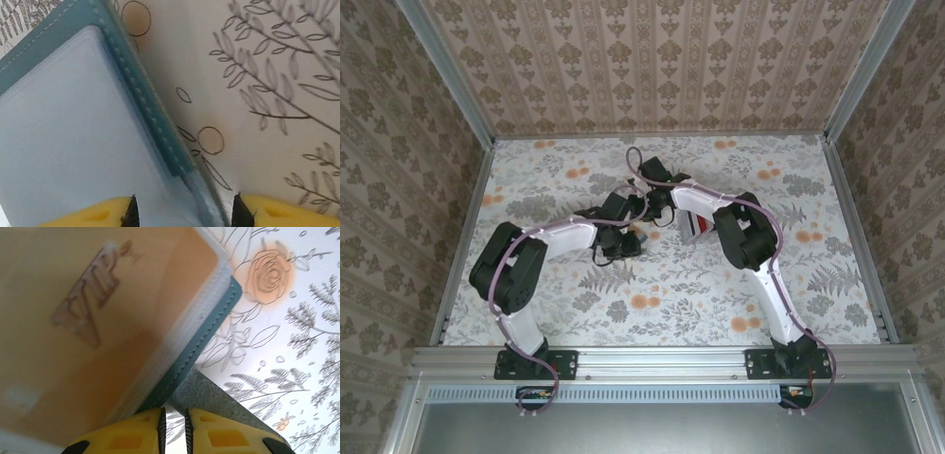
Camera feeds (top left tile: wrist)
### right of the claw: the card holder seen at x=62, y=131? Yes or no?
No

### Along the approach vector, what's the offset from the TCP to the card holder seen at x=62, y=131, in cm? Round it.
3 cm

